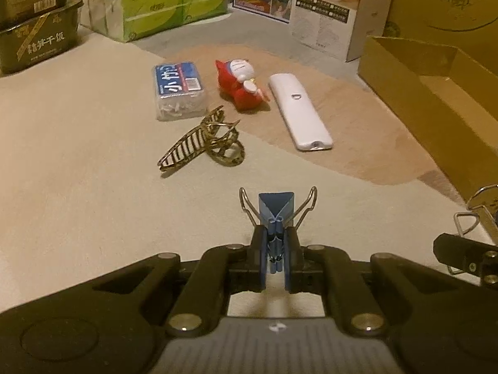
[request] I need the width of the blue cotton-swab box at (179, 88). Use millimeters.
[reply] About 53 mm, judging by the image.
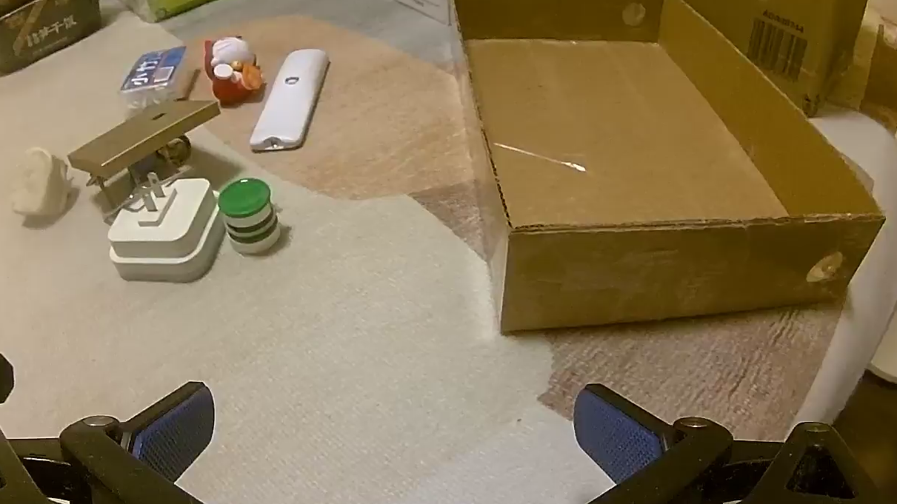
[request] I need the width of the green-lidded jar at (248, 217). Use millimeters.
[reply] About 29 mm, judging by the image.
